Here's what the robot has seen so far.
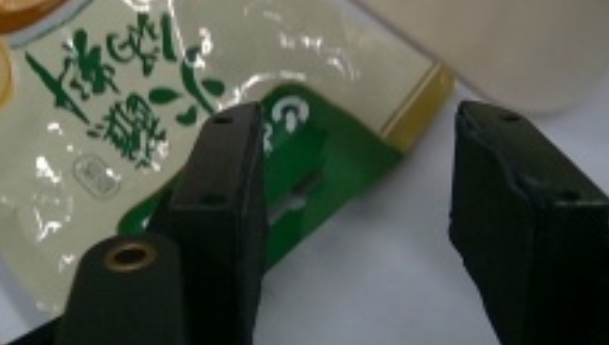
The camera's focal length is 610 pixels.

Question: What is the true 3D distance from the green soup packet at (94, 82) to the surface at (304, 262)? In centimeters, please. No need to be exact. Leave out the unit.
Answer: 9

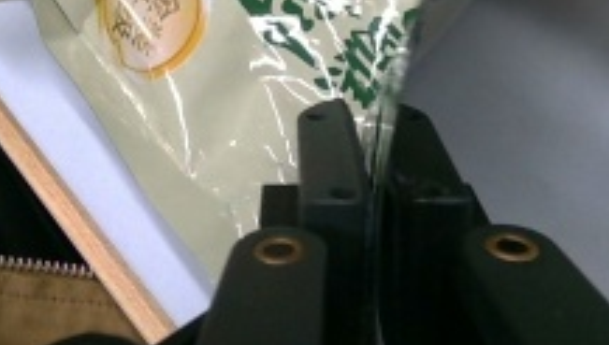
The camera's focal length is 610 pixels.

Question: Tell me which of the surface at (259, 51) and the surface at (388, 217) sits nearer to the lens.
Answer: surface at (388, 217)

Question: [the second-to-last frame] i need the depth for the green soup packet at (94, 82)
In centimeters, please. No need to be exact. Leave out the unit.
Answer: 19

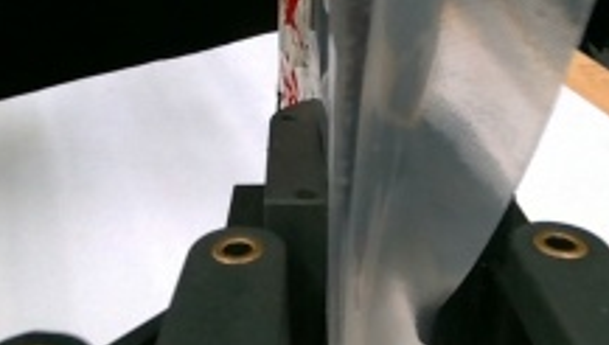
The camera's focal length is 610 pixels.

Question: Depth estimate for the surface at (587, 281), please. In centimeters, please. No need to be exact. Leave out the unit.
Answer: 7

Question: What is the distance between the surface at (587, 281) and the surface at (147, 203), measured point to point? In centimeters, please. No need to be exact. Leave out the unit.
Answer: 42

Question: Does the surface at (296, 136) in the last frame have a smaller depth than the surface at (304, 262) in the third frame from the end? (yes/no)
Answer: Yes

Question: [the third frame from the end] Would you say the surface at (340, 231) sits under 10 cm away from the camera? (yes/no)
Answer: No

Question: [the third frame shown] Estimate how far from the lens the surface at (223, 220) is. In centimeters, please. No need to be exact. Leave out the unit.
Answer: 44

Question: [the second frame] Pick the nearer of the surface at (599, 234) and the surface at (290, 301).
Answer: surface at (290, 301)

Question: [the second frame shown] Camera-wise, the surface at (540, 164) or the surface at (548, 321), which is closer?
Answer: surface at (548, 321)

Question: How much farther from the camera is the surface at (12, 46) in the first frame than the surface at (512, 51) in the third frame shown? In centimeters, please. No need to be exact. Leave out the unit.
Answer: 13

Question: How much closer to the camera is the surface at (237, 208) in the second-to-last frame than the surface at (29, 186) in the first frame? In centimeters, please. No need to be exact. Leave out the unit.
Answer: 8

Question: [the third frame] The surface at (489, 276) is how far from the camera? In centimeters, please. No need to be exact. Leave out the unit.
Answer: 8

